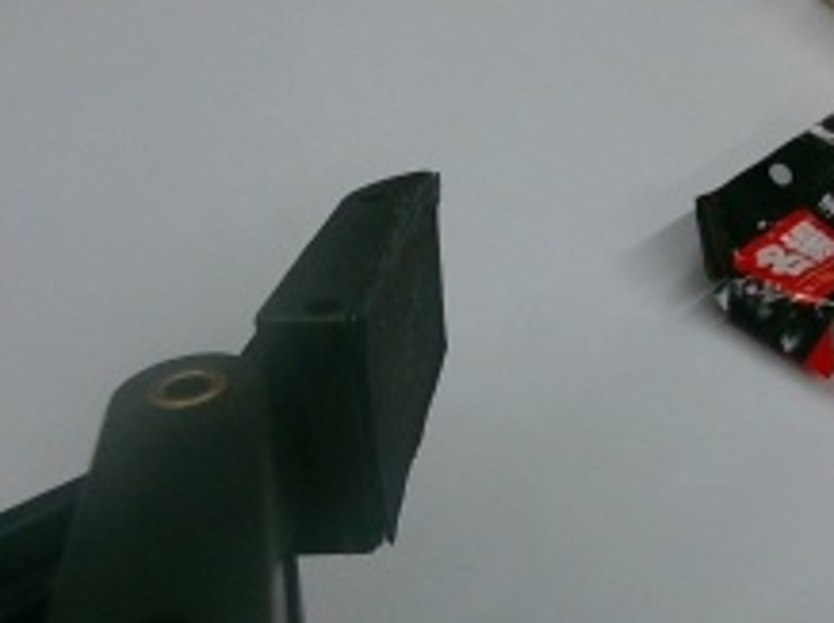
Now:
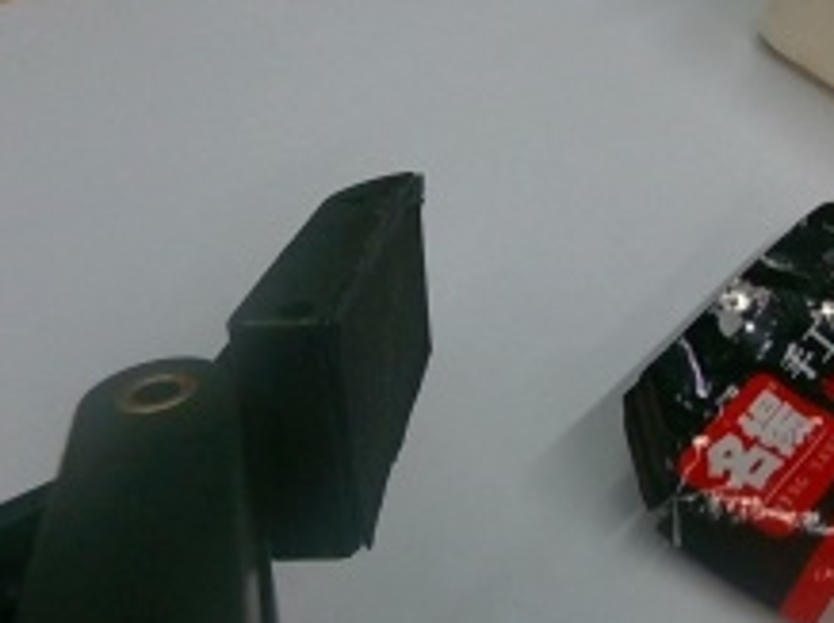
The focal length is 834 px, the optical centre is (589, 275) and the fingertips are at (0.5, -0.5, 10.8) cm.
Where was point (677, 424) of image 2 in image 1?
[734, 232]
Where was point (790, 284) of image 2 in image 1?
[828, 155]
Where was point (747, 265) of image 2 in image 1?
[797, 135]
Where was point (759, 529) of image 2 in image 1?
[793, 306]
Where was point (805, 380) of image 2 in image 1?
out of view
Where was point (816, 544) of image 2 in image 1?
out of view
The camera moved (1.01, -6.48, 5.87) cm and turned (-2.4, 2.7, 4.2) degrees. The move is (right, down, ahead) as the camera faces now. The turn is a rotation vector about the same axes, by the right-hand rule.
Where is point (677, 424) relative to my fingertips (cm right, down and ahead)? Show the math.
Match in image 1: (734, 232)
Lens distortion: small
Corrected for the turn = (734, 232) rotated by (2.4, -2.7, -4.2) degrees = (689, 188)
Disparity in y = 188 - 424 = -236 px
Pixels from centre = 188 - 275 = -87 px
Depth = (focal length * move down - pixels from centre * move ahead) / disparity = (834 * (-6.48) - (-87) * 5.87) / (-236) = (-5404.32 - (-510.69)) / (-236) = -4893.63 / (-236) = 20.7 cm
Right of the camera = (x - centre x) * depth / focal length = (677 - 589) * 20.7 / 834 = 2.2 cm
Down from the camera = (y - centre y) * depth / focal length = (424 - 275) * 20.7 / 834 = 3.7 cm
Offset = (right, down, depth) - fingertips = (2.2, 3.7, 20.7) - (0.5, -0.5, 10.8) = (1.7, 4.2, 9.9) cm
If I closed now, would that point be between the fingertips? no
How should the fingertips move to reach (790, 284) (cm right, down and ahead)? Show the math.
Match in image 1: (828, 155)
Lens distortion: small
Corrected for the turn = (828, 155) rotated by (2.4, -2.7, -4.2) degrees = (777, 105)
Disparity in y = 105 - 284 = -179 px
Pixels from centre = 105 - 275 = -170 px
Depth = (focal length * move down - pixels from centre * move ahead) / disparity = (834 * (-6.48) - (-170) * 5.87) / (-179) = (-5404.32 - (-997.9)) / (-179) = -4406.42 / (-179) = 24.6 cm
Right of the camera = (x - centre x) * depth / focal length = (790 - 589) * 24.6 / 834 = 5.9 cm
Down from the camera = (y - centre y) * depth / focal length = (284 - 275) * 24.6 / 834 = 0.3 cm
Offset = (right, down, depth) - fingertips = (5.9, 0.3, 24.6) - (0.5, -0.5, 10.8) = (5.4, 0.8, 13.8) cm
If I closed now, would that point be between the fingertips? no
